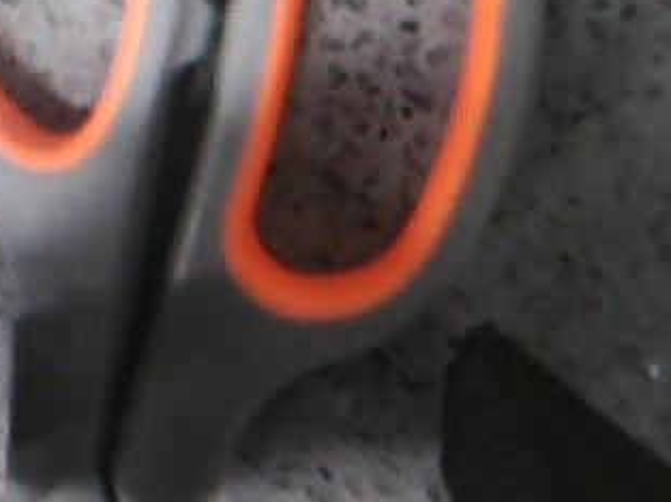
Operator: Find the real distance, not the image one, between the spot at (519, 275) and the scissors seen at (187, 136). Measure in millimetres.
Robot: ~43 millimetres
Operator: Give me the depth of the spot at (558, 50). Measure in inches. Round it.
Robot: ~5 inches
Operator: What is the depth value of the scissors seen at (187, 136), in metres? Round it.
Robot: ~0.12 metres
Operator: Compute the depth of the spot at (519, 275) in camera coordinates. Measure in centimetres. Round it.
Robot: ~13 centimetres
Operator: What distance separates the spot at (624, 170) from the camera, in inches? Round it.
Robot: ~5 inches
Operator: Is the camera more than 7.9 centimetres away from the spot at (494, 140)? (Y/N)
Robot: Y
